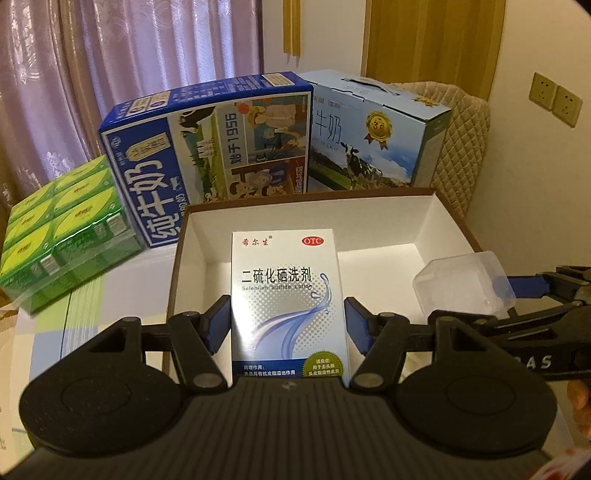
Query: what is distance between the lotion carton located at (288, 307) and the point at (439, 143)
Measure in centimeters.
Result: 39.6
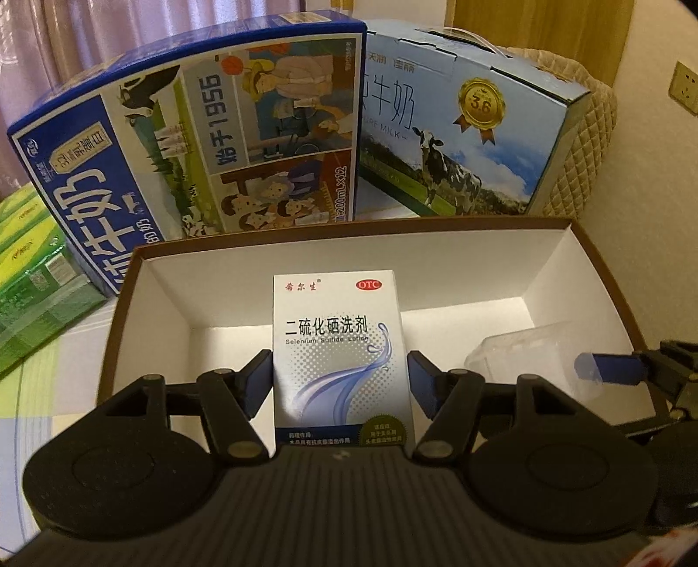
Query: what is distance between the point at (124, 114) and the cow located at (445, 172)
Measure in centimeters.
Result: 29.1
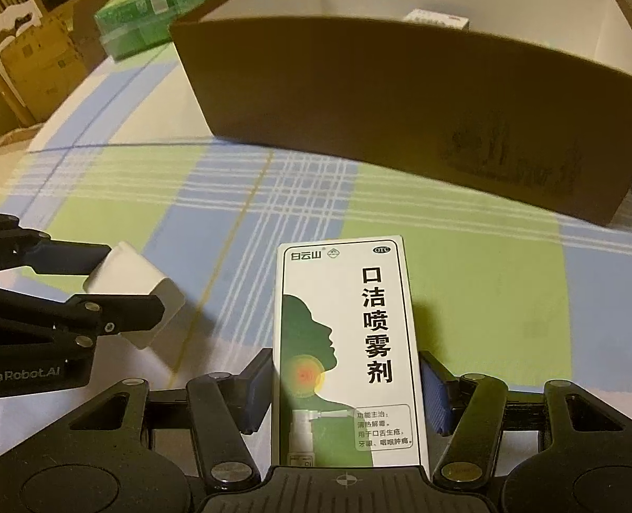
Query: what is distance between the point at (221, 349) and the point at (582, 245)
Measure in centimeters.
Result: 23.9
